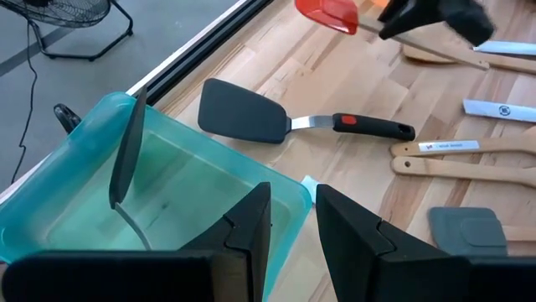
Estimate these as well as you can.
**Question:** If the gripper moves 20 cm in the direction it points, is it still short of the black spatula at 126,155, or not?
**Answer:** no

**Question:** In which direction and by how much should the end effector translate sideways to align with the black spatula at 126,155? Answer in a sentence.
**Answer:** With respect to the gripper tips, the lateral displacement of the black spatula at 126,155 is 14.1 cm left.

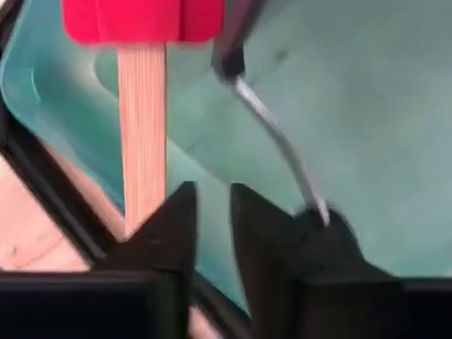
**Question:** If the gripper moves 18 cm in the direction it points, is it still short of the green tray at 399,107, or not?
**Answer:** no

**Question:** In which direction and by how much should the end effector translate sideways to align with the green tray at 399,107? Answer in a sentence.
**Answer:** With respect to the gripper tips, the lateral displacement of the green tray at 399,107 is 9.7 cm right.

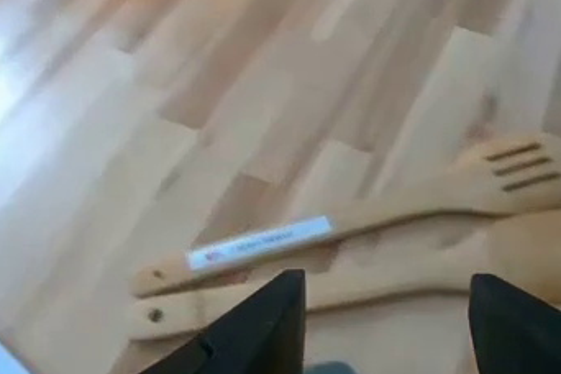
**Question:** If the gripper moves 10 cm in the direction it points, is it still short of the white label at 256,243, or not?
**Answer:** yes

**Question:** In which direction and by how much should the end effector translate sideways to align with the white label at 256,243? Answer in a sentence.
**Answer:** With respect to the gripper tips, the lateral displacement of the white label at 256,243 is 6.3 cm left.

